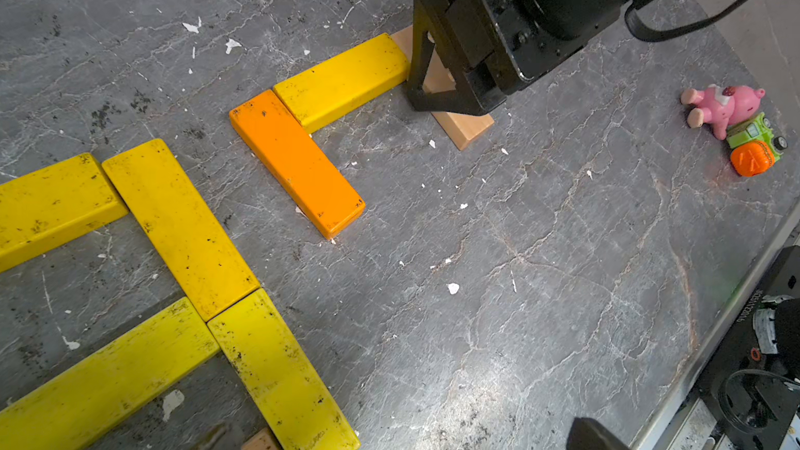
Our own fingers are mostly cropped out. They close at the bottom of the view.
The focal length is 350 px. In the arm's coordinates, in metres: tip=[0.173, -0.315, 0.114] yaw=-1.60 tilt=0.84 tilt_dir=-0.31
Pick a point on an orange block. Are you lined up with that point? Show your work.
Orange block: pixel (330, 202)
Spot straight below the gripper: (351, 415)
Offset right in the image ≈ -0.020 m
Offset up in the image ≈ 0.106 m
Image right, in the arm's axes = (cos(yaw), sin(yaw)) = (cos(-1.60), sin(-1.60)) = (-0.029, -1.000)
Image up, in the arm's axes = (-sin(yaw), cos(yaw)) = (1.000, -0.029)
Move = offset right × image right + offset up × image up = -0.020 × (-0.029, -1.000) + 0.106 × (1.000, -0.029) = (0.107, 0.017) m
Goal = tip + move = (0.173, -0.315) + (0.107, 0.017) = (0.280, -0.298) m
Length of the move = √(0.107² + 0.017²) = 0.108 m
Lined up (within 0.02 m)? 0.108 ≥ 0.02, so no
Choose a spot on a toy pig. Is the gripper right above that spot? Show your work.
Toy pig: pixel (729, 105)
Spot straight below the gripper: (351, 415)
Offset right in the image ≈ 0.339 m
Offset up in the image ≈ 0.242 m
Image right, in the arm's axes = (cos(yaw), sin(yaw)) = (cos(-1.60), sin(-1.60)) = (-0.029, -1.000)
Image up, in the arm's axes = (-sin(yaw), cos(yaw)) = (1.000, -0.029)
Move = offset right × image right + offset up × image up = 0.339 × (-0.029, -1.000) + 0.242 × (1.000, -0.029) = (0.232, -0.346) m
Goal = tip + move = (0.173, -0.315) + (0.232, -0.346) = (0.405, -0.661) m
Length of the move = √(0.232² + (-0.346)²) = 0.417 m
Lined up (within 0.02 m)? 0.417 ≥ 0.02, so no
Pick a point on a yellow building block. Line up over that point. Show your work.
Yellow building block: pixel (6, 215)
Spot straight below the gripper: (351, 415)
Offset right in the image ≈ -0.159 m
Offset up in the image ≈ 0.082 m
Image right, in the arm's axes = (cos(yaw), sin(yaw)) = (cos(-1.60), sin(-1.60)) = (-0.029, -1.000)
Image up, in the arm's axes = (-sin(yaw), cos(yaw)) = (1.000, -0.029)
Move = offset right × image right + offset up × image up = -0.159 × (-0.029, -1.000) + 0.082 × (1.000, -0.029) = (0.087, 0.157) m
Goal = tip + move = (0.173, -0.315) + (0.087, 0.157) = (0.260, -0.158) m
Length of the move = √(0.087² + 0.157²) = 0.179 m
Lined up before moving (within 0.02 m)? 0.179 ≥ 0.02, so no
